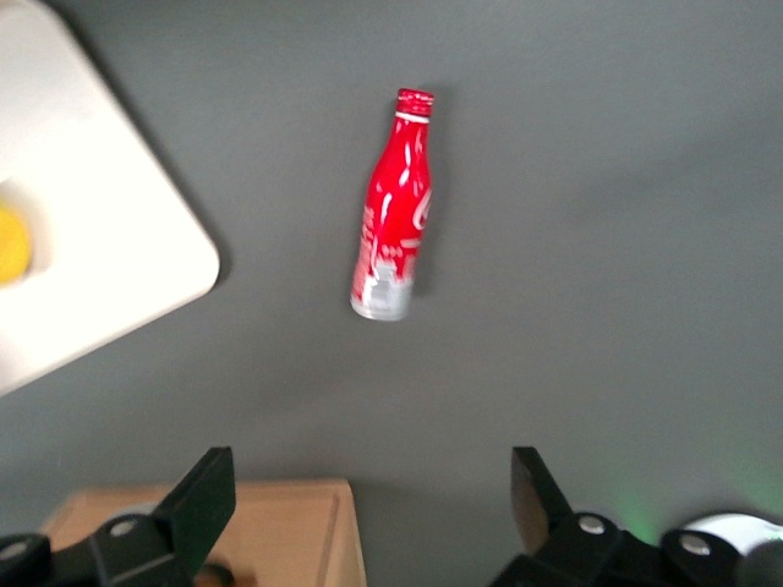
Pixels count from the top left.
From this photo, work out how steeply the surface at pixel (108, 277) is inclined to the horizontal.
1°
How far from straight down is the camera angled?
22°
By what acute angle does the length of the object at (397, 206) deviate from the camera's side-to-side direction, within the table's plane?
80°
